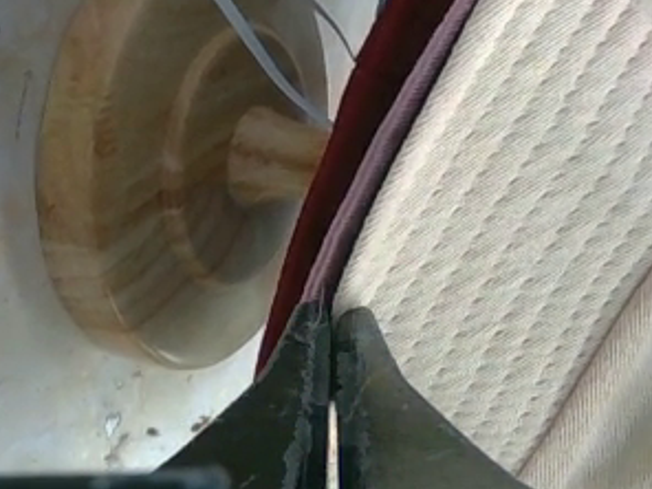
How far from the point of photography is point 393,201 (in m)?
0.149

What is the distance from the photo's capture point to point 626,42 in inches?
6.70

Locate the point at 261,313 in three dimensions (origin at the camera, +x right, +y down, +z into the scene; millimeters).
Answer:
(-26, 27, 342)

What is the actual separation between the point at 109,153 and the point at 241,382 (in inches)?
6.56

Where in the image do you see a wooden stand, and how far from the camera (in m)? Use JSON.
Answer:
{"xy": [146, 150], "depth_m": 0.259}

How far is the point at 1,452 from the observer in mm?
256

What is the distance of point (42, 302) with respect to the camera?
0.855ft

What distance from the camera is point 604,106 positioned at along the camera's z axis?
172 millimetres

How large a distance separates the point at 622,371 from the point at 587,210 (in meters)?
0.039

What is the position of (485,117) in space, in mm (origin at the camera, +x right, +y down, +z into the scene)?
(29, -23, 157)

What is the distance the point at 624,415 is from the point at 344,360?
0.098 meters

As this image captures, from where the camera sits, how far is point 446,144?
0.154 meters

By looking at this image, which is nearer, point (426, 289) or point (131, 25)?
point (426, 289)

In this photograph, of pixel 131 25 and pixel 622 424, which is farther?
pixel 131 25

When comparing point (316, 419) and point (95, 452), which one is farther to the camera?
point (95, 452)

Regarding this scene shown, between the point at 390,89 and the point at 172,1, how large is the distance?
129 mm

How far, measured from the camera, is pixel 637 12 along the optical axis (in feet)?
0.559

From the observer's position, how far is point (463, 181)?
0.523ft
